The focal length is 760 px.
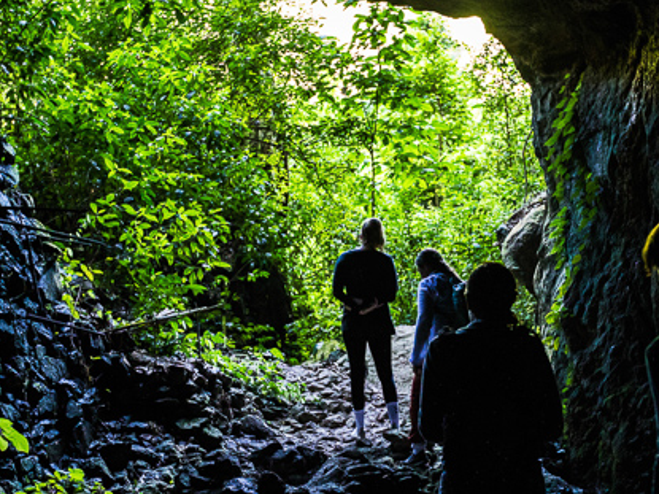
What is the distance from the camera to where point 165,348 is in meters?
9.56

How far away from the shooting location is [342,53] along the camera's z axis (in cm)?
1219

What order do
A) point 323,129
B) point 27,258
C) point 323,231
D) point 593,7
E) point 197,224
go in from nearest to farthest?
point 593,7, point 27,258, point 197,224, point 323,129, point 323,231

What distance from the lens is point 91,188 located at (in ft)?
31.7

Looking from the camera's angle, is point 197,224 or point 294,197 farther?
point 294,197

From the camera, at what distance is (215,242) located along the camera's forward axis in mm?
10437

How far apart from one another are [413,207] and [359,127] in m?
8.43

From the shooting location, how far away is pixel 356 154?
1581 cm

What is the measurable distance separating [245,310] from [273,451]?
28.0 ft

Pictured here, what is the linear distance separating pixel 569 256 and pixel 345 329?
2.32m

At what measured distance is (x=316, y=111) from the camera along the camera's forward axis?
616 inches

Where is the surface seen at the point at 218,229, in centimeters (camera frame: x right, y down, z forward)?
(-154, -24, 1066)

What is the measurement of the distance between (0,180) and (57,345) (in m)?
1.65

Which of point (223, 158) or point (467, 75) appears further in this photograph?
point (467, 75)

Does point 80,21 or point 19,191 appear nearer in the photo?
point 19,191

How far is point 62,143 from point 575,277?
629 cm

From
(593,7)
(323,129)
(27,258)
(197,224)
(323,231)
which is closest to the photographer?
(593,7)

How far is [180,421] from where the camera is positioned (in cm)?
819

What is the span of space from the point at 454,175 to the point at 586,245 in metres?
10.8

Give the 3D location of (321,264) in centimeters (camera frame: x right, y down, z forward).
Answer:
(-19, 43, 1863)

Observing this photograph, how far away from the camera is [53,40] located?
346 inches

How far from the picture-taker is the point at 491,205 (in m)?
19.6

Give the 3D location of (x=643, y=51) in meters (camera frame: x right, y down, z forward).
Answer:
(2.43, -1.51, 5.90)
